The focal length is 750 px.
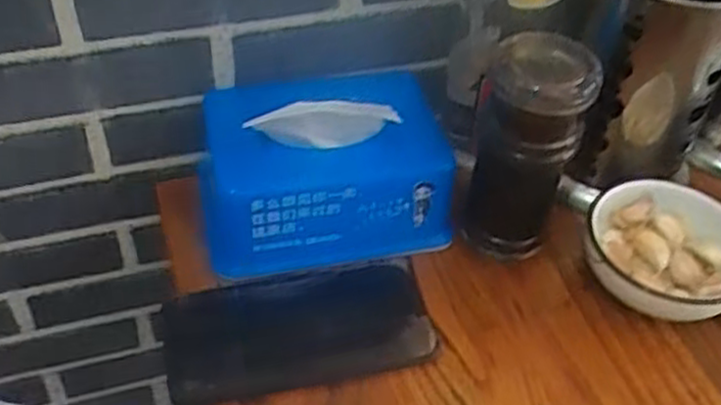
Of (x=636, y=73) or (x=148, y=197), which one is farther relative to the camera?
(x=148, y=197)

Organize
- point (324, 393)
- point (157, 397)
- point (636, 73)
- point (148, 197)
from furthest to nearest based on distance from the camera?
point (157, 397) > point (148, 197) > point (636, 73) > point (324, 393)

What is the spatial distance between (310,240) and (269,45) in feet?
0.460

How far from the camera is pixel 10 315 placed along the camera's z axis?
58.7 centimetres

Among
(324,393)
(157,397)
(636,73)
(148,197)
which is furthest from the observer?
(157,397)

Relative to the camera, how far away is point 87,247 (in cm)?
56.4

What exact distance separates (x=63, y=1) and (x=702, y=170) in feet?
1.603

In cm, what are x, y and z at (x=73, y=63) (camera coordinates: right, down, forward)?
(-17.5, -8.5, 45.2)

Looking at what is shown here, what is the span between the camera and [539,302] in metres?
0.480

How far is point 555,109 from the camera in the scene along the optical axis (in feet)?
1.387

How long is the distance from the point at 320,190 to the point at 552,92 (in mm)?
143

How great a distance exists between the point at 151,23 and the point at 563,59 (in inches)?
9.73

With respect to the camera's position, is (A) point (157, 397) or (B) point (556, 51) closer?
(B) point (556, 51)

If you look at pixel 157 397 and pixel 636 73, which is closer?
pixel 636 73

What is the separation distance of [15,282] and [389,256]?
29.1 centimetres

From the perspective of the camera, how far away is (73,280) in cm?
58.4

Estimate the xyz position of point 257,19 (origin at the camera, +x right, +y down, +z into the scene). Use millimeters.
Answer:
(-66, -118, 480)

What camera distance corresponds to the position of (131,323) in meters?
0.646

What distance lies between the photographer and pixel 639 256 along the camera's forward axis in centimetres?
48.1

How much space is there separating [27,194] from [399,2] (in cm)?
28.8

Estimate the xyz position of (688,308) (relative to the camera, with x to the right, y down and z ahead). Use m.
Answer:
(0.190, 0.062, 0.446)

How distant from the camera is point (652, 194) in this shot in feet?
1.650

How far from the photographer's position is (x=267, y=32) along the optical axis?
495mm
